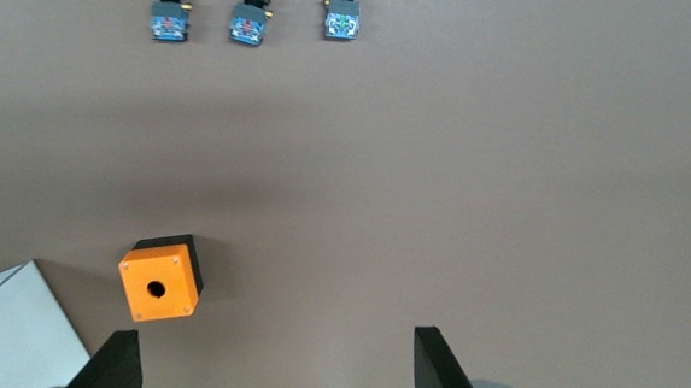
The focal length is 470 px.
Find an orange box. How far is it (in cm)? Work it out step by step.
Location: (158, 270)
Endpoints: (156, 239), (165, 317)
Apparent size = √((165 − 156)² + (317 − 239)²) = 79 px
Real size ≈ 9.5 cm
Depth = focal length × real size / apparent size = 470 × 9.5 / 79 = 56.5 cm
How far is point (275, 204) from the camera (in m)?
0.579
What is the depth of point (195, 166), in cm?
56.6
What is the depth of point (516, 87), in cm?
54.0
